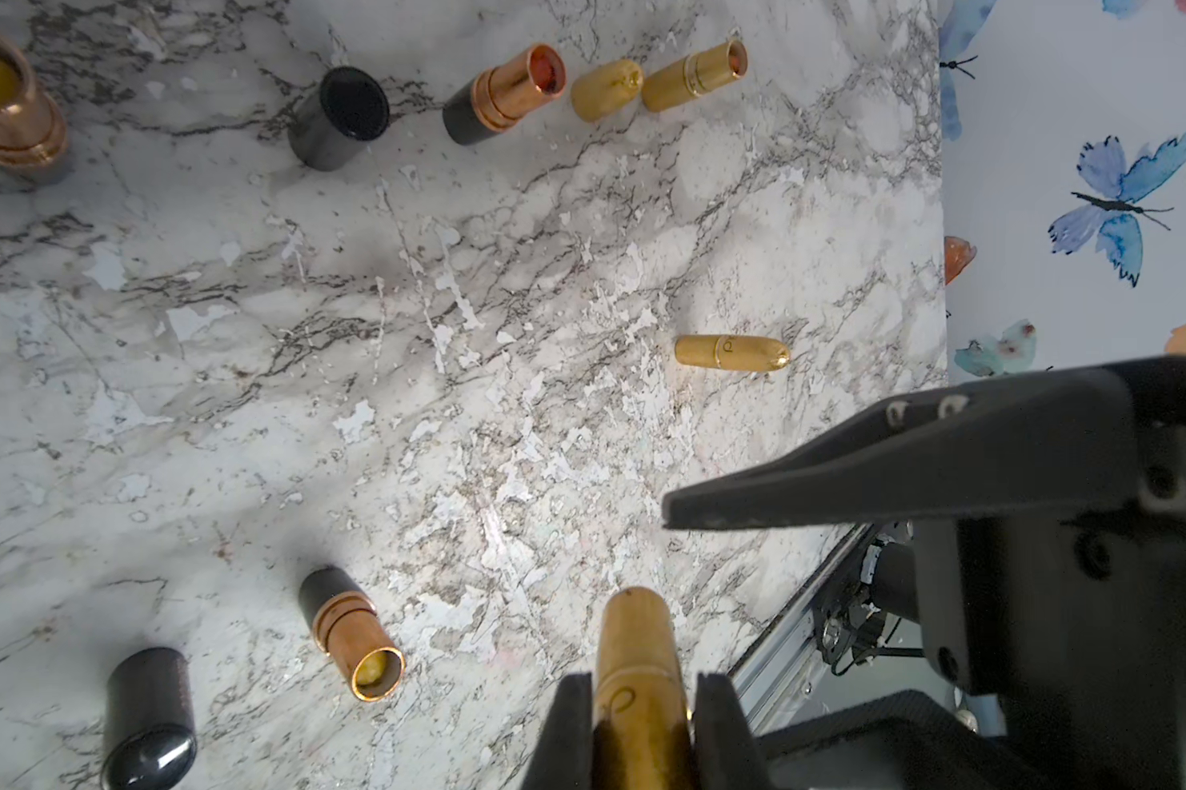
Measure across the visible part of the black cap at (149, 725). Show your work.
Actual size ≈ 2.4 cm
Edges: (105, 722), (192, 728)
Size in pixels = √((192 − 105)² + (728 − 722)²) = 87 px
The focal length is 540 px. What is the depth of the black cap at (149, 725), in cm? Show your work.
Distance = focal length × actual size ÷ size in pixels = 540 × 2.4 ÷ 87 = 14.9 cm
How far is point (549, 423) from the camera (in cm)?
27.3
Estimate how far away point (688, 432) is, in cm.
34.5
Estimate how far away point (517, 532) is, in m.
0.267
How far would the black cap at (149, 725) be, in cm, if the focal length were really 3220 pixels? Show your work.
Distance = focal length × actual size ÷ size in pixels = 3220 × 2.4 ÷ 87 = 88.8 cm
